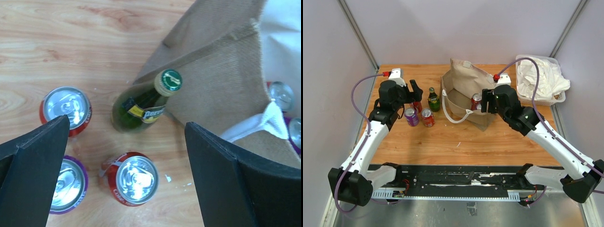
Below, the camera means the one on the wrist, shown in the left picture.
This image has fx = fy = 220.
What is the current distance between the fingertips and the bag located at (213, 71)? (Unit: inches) Measured from the fingertips, the bag located at (213, 71) is 6 in away.
